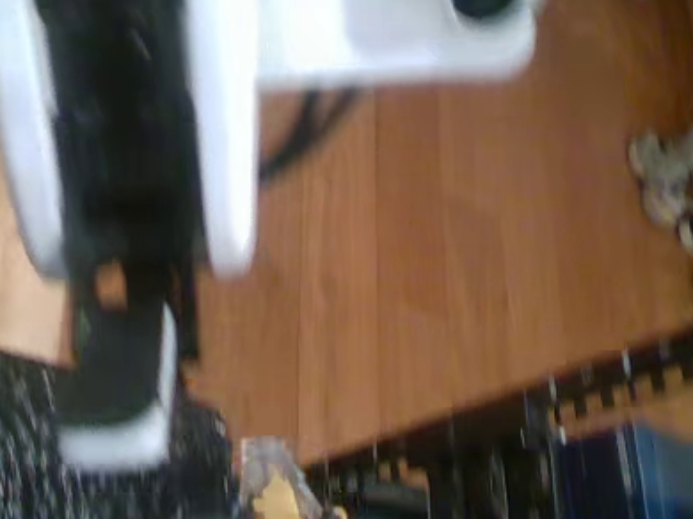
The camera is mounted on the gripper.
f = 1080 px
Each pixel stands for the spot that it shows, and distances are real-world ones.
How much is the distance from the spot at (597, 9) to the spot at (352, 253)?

~1.83 meters

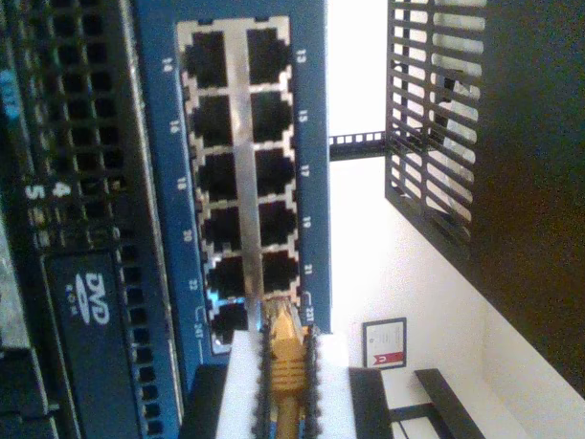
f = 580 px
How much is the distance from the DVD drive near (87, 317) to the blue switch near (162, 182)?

~0.04 meters

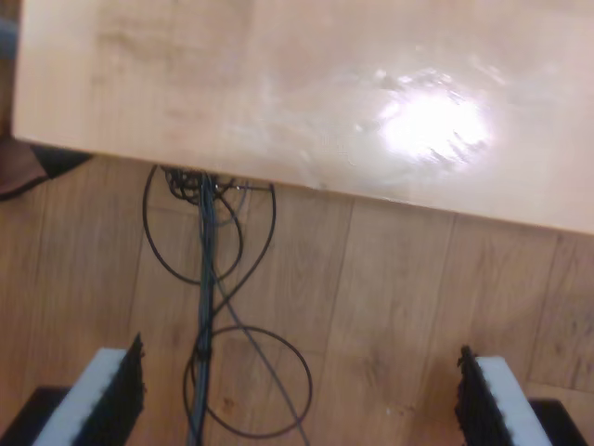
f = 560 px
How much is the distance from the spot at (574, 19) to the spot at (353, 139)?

~0.11 meters

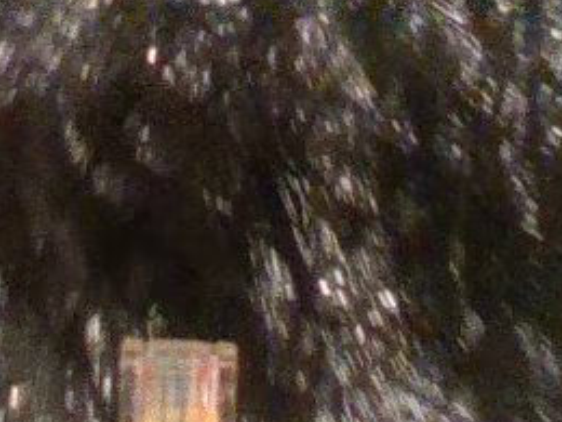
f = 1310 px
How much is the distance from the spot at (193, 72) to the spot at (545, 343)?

~0.06 meters

